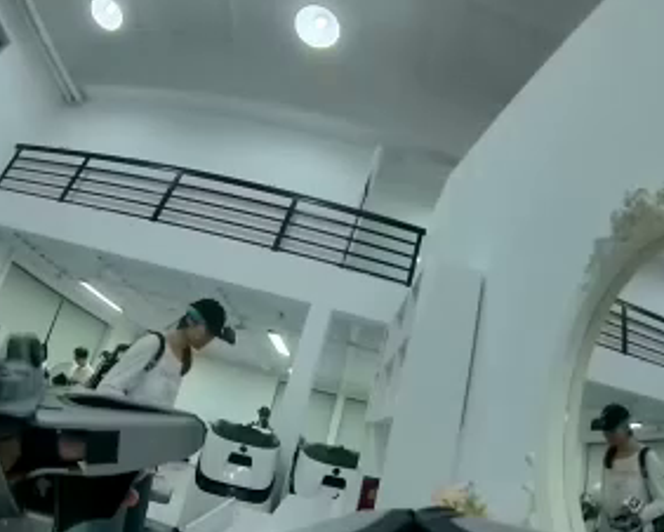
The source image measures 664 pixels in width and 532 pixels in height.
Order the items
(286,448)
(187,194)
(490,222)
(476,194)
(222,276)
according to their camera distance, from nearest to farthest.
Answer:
(490,222), (476,194), (286,448), (222,276), (187,194)

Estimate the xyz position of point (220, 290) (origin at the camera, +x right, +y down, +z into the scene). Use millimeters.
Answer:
(-1233, 252, 3962)

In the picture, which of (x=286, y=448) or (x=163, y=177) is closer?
(x=286, y=448)

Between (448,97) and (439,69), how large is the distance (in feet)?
1.311

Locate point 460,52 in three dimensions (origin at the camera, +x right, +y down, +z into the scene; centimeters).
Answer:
(139.4, -259.4, 383.6)

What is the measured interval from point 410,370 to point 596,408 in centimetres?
73.5

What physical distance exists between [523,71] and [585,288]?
434.2 centimetres

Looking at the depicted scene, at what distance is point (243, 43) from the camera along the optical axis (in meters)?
4.577

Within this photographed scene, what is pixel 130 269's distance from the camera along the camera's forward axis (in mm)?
4191

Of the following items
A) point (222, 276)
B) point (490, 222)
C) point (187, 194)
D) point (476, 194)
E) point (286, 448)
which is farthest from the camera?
point (187, 194)

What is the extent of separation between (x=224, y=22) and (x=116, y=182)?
244.9 centimetres

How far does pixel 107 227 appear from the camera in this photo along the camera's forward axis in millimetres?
4029

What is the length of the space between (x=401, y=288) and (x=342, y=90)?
2820mm

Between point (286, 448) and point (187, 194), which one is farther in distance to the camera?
point (187, 194)

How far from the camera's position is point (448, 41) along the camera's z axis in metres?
3.777

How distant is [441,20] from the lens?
142.23 inches

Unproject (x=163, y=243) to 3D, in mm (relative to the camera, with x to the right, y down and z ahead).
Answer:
(-1851, -275, 3930)

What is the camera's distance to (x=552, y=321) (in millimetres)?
739

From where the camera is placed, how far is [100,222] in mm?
4056

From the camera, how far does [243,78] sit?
16.169 ft

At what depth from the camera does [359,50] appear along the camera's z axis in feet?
13.802

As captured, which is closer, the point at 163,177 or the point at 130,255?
the point at 130,255

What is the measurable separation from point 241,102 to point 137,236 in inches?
93.77
